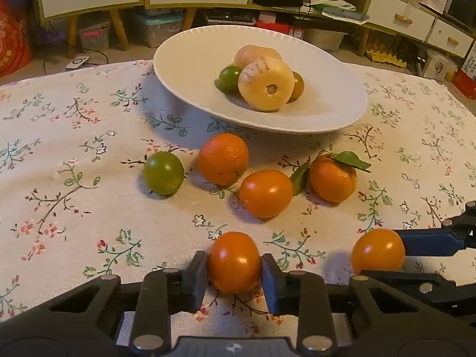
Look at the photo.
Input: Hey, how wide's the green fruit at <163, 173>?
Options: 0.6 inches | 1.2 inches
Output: 1.2 inches
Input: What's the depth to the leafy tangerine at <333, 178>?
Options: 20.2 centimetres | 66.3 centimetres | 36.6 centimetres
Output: 20.2 centimetres
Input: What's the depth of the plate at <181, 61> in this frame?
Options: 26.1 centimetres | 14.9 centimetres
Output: 26.1 centimetres
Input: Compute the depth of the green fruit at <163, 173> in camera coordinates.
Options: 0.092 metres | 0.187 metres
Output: 0.187 metres
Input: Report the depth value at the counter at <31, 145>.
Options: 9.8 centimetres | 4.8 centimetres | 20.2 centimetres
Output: 20.2 centimetres
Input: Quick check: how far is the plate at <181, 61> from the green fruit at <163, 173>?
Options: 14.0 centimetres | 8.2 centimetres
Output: 14.0 centimetres
